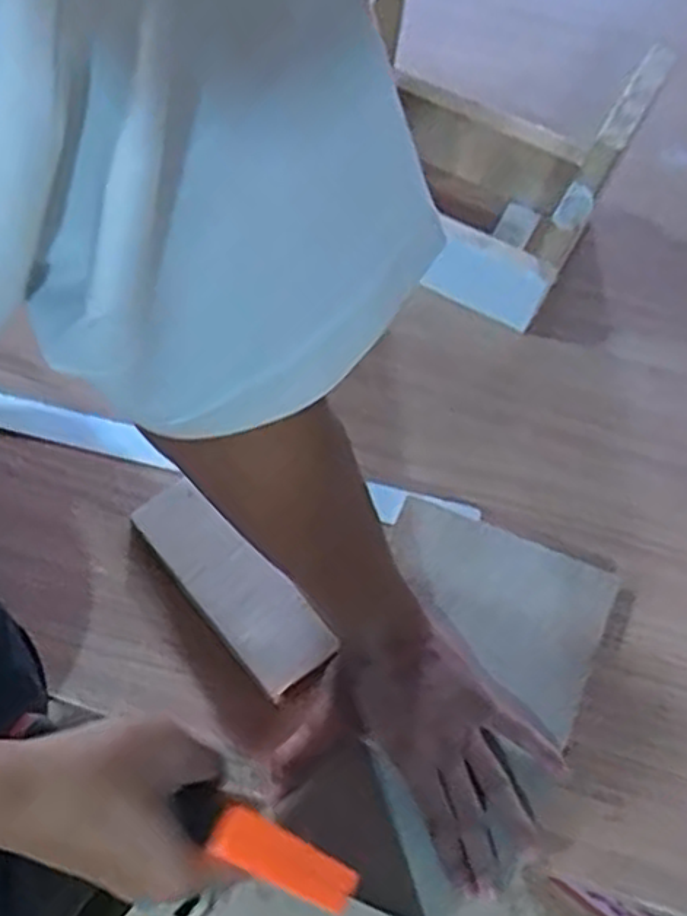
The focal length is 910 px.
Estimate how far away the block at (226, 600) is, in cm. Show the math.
Edges: (160, 491), (308, 677)
Real span ≈ 16.3 cm
Span in pixels = sqrt((308 - 160)^2 + (677 - 491)^2) = 238 px
Depth = focal length * real span / span in pixels = 910 * 16.3 / 238 = 62.3 cm
